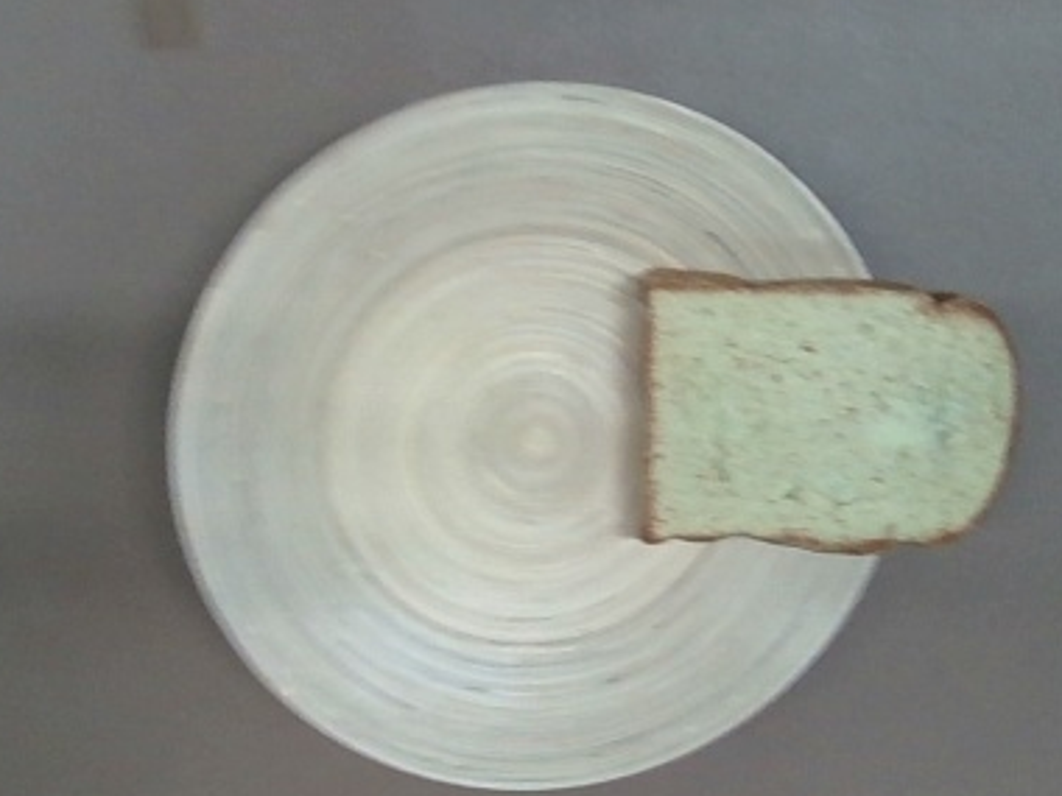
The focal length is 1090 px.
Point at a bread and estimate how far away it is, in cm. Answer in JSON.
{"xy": [825, 411], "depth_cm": 42.8}
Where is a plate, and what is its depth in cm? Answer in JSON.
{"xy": [409, 395], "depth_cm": 46.7}
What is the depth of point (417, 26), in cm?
44.7
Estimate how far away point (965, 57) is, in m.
0.448
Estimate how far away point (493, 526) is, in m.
0.483
